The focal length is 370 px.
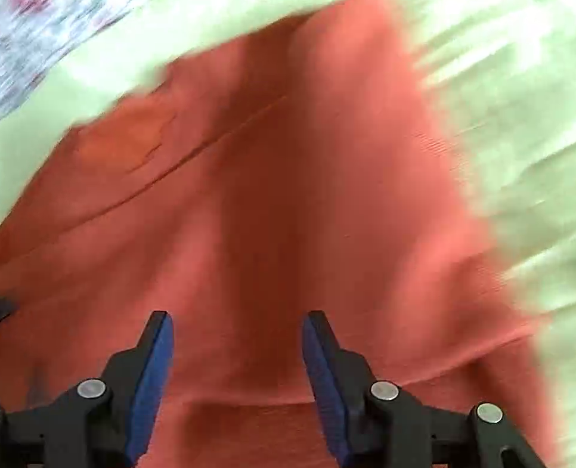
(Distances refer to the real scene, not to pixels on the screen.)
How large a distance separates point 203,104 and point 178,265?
114mm

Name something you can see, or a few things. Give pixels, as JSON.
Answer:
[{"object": "green cloth", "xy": [567, 102]}]

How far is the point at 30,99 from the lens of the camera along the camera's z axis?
37.0 centimetres

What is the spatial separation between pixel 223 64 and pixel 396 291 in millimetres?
184

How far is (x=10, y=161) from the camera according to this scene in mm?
381

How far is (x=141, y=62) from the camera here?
0.966ft

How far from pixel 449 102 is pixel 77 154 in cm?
29.9

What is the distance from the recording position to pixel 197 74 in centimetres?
23.9

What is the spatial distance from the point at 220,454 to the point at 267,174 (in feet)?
0.52

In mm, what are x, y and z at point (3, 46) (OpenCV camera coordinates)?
(-331, -228, 297)

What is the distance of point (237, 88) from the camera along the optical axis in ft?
0.74

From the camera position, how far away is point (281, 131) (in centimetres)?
20.5

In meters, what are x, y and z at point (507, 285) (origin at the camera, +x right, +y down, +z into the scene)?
(0.091, 0.021, 0.131)

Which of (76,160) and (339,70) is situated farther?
(76,160)

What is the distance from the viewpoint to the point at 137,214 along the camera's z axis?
0.861 feet

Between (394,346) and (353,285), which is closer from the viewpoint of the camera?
(394,346)

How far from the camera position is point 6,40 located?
29.1 centimetres

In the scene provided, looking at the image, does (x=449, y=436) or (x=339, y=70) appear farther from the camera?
(x=339, y=70)
